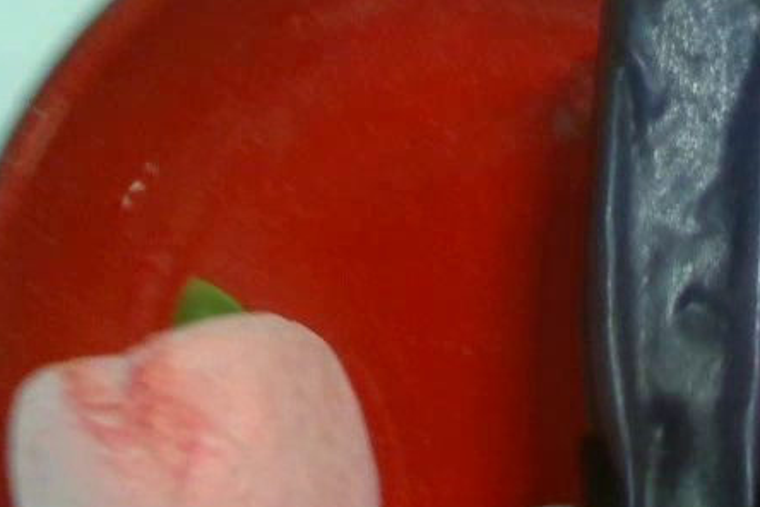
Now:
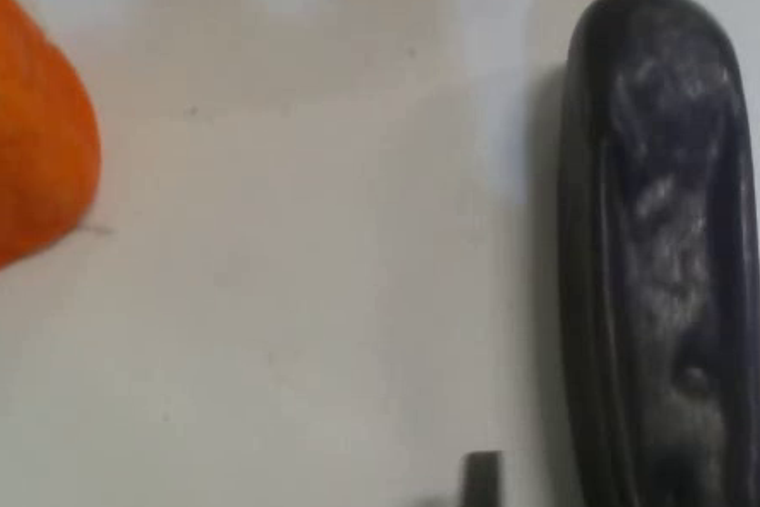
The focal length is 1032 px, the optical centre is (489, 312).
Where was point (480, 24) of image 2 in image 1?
out of view
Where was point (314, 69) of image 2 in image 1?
out of view
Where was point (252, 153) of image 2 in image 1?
out of view
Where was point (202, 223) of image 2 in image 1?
out of view
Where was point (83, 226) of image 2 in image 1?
out of view
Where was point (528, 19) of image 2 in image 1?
out of view
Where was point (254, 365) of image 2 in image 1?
out of view
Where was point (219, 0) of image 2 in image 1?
out of view
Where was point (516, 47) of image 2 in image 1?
out of view
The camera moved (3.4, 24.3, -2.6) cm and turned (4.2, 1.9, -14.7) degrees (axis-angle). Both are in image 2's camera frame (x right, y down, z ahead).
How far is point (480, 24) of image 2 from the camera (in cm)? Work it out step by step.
In image 1: out of view, so can't triangulate
Estimated depth ≈ 24.4 cm
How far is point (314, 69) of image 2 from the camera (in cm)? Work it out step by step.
In image 1: out of view, so can't triangulate
Estimated depth ≈ 23.9 cm
